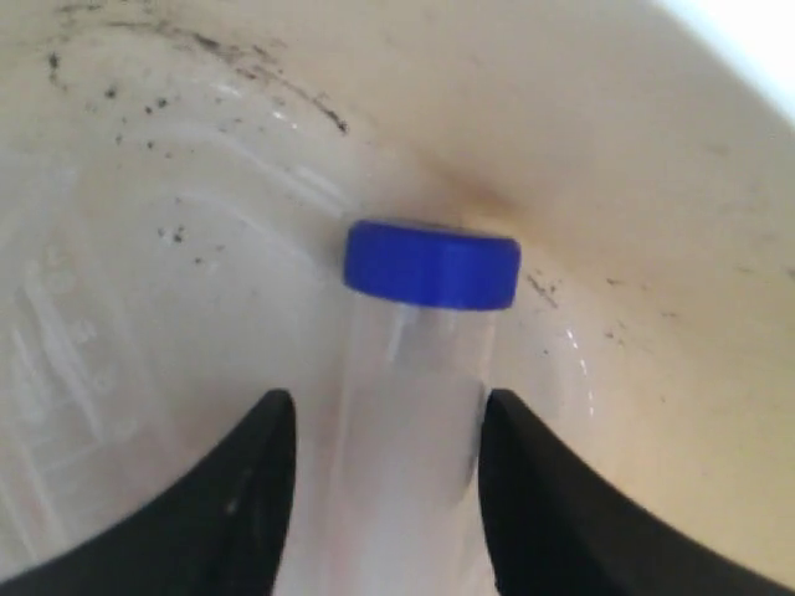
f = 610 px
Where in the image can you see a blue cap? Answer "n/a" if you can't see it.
(431, 263)
